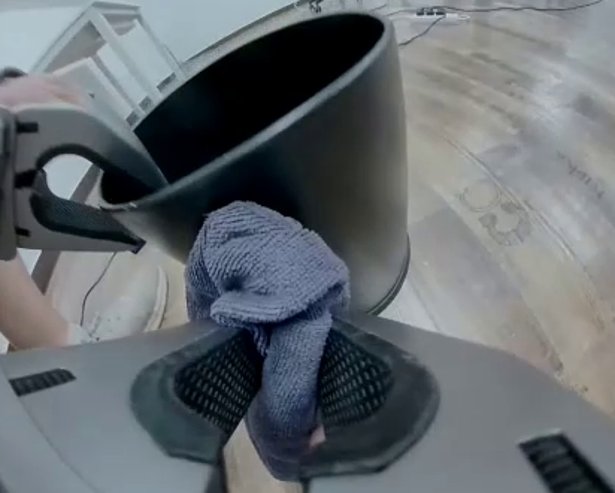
Question: Which one's further back, the surface at (481, 132) or the surface at (88, 284)?
Answer: the surface at (88, 284)

Question: What depth would a depth sensor at the camera report for the surface at (411, 60), in inches?
Answer: 19.0 inches

Question: how about the surface at (318, 226), is it farther than 2.7 inches from the camera
Answer: yep

Question: What is the depth value of the surface at (230, 5), in inches?
Answer: 71.2 inches

Question: Give the depth of the surface at (345, 218) relative to the camera. Report lengths in inches.
Answer: 4.8 inches

Question: Estimate, in the real 3D scene, the distance from the surface at (88, 284) to the surface at (345, 218). Report lengths in inches.
Answer: 25.0 inches

Question: From the camera's point of view, is the surface at (326, 323) more than 3 inches away?
Answer: yep

